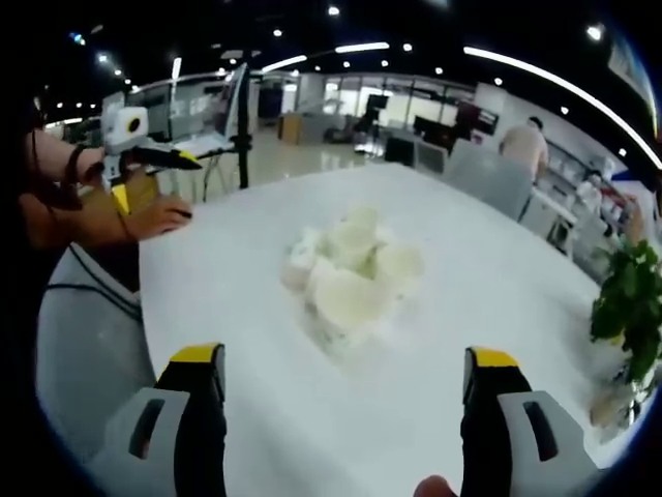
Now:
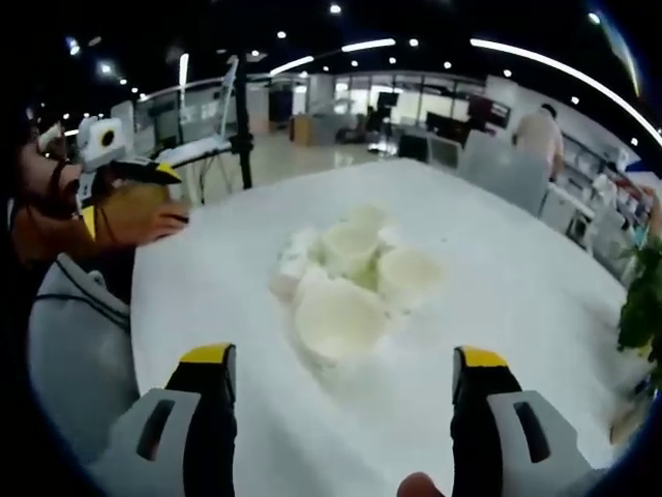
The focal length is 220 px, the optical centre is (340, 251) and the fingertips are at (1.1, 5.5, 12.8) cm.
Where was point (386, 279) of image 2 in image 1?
[382, 270]
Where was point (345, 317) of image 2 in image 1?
[352, 300]
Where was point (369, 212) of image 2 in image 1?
[367, 213]
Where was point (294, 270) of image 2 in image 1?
[305, 263]
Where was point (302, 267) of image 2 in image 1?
[312, 260]
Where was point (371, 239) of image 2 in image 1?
[369, 237]
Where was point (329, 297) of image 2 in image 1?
[338, 285]
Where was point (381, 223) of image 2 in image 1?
[377, 223]
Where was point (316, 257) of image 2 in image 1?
[321, 251]
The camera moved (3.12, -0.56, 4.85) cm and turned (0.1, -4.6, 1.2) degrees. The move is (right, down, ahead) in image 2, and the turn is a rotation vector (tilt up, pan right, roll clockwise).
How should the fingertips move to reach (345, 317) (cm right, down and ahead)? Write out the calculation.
In image 1: (352, 300)
Lens distortion: small
With the camera's turn undone = (352, 300) rotated by (-0.1, 4.6, -1.2) degrees = (371, 300)
Parallax in x = 371 - 345 = 26 px
Pixels from centre = 371 - 340 = 31 px
Depth = (focal length × move right - pixels from centre × move ahead) / parallax = (220 × 3.12 - 31 × 4.85) / 26 = (686.4 - 150.35) / 26 = 536.05 / 26 = 20.6 cm
Right of the camera = (x - centre x) × depth / focal length = (345 - 340) × 20.6 / 220 = 0.5 cm
Down from the camera = (y - centre y) × depth / focal length = (317 - 251) × 20.6 / 220 = 6.2 cm
Offset = (right, down, depth) - fingertips = (0.5, 6.2, 20.6) - (1.1, 5.5, 12.8) = (-0.6, 0.7, 7.8) cm
Between the fingers? no
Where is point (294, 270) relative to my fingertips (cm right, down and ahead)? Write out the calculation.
In image 1: (305, 263)
Lens distortion: small
With the camera's turn undone = (305, 263) rotated by (-0.1, 4.6, -1.2) degrees = (323, 264)
Parallax in x = 323 - 294 = 29 px
Pixels from centre = 323 - 340 = -17 px
Depth = (focal length × move right - pixels from centre × move ahead) / parallax = (220 × 3.12 - (-17) × 4.85) / 29 = (686.4 - (-82.45)) / 29 = 768.85 / 29 = 26.5 cm
Right of the camera ≈ -5.7 cm
Down from the camera ≈ 2.3 cm
Offset = (right, down, depth) - fingertips = (-5.7, 2.3, 26.5) - (1.1, 5.5, 12.8) = (-6.8, -3.2, 13.7) cm
Between the fingers? no
